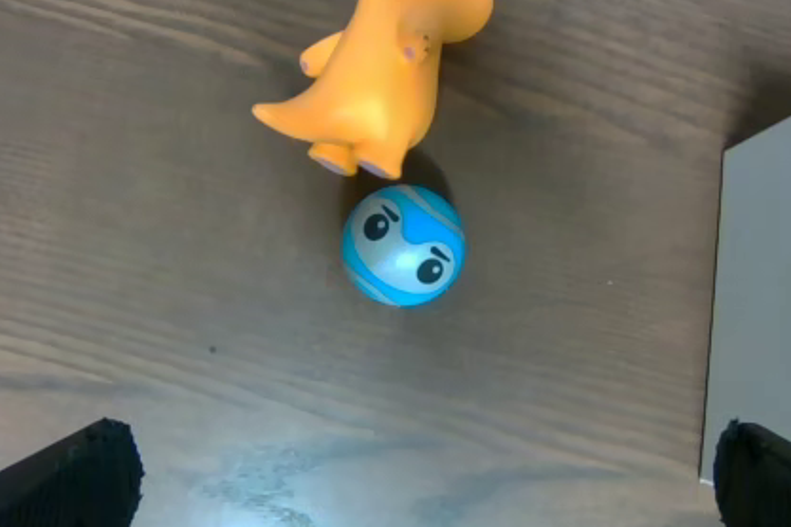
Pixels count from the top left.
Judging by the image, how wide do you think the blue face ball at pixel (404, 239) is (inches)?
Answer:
2.2 inches
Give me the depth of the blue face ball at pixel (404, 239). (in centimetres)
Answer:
27.1 centimetres
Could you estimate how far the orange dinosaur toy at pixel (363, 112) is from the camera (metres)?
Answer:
0.282 metres
